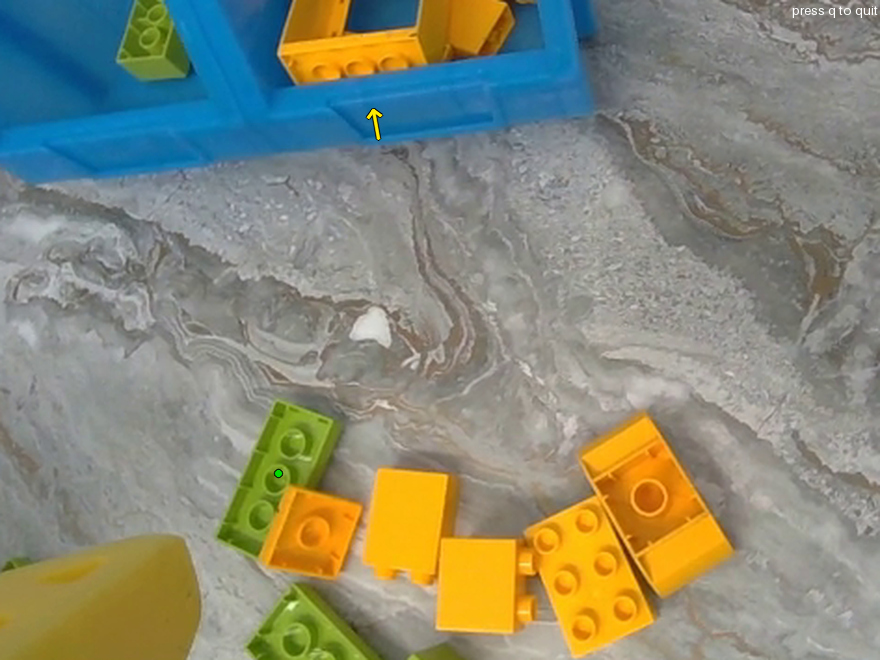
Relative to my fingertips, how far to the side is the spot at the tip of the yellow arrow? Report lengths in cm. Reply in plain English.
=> Close to 7.6cm left.
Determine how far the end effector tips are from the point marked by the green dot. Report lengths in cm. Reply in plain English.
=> I'd put it at 25.5cm.
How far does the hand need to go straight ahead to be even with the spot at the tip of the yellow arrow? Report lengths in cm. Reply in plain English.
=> 25.4cm forward.
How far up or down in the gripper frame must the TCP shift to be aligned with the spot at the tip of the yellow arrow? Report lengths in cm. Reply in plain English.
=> Nudge it 0.6cm up.
